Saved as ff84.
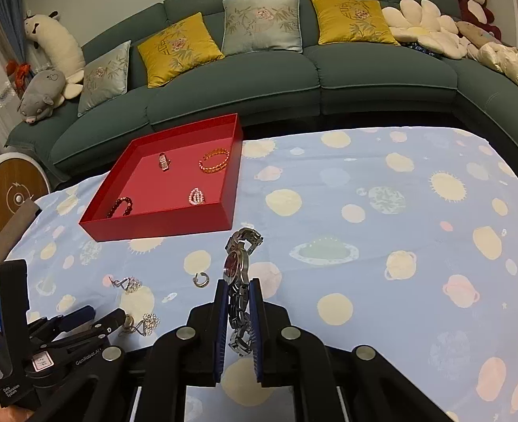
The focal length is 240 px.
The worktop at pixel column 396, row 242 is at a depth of 24.6 cm.
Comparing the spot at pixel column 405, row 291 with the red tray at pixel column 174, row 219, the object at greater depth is the red tray at pixel column 174, row 219.
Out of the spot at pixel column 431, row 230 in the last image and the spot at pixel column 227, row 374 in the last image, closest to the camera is the spot at pixel column 227, row 374 in the last image.
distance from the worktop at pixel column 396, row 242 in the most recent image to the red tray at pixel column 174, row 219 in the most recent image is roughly 26.7 cm
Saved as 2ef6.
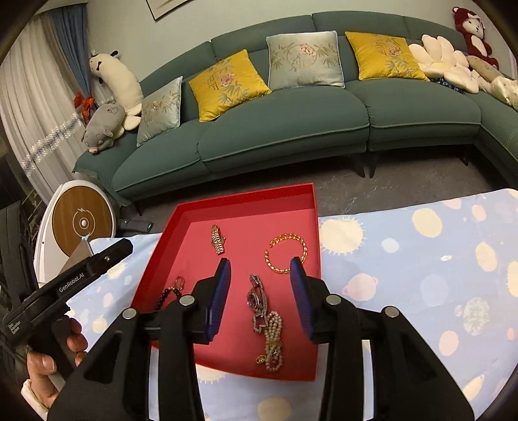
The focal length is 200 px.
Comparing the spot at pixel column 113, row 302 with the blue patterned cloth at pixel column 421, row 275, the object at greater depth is the spot at pixel column 113, row 302.
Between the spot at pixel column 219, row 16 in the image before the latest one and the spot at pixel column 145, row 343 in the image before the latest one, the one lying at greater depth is the spot at pixel column 219, row 16 in the image before the latest one.
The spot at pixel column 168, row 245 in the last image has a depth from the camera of 30.7 cm.
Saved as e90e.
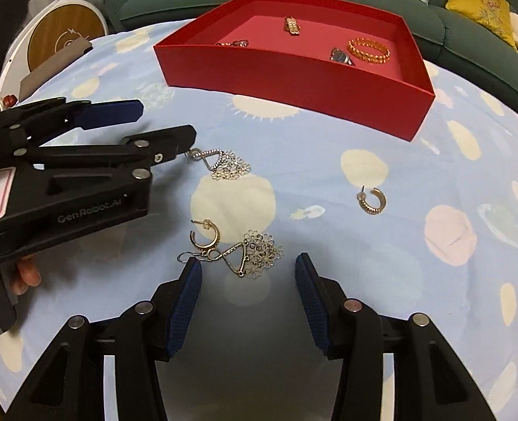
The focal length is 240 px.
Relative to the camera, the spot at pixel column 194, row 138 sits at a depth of 14.5 cm.
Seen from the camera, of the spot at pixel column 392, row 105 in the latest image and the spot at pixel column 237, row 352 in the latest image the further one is the spot at pixel column 392, row 105 in the latest image.
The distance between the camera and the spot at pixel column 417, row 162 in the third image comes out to 15.5 cm.
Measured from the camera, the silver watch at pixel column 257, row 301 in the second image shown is 21.6 cm away.
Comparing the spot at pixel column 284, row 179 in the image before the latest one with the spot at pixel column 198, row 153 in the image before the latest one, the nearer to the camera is the spot at pixel column 198, row 153 in the image before the latest one.
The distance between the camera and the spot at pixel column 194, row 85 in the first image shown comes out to 89.6 cm.
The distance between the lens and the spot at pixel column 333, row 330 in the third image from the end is 19.8 cm.
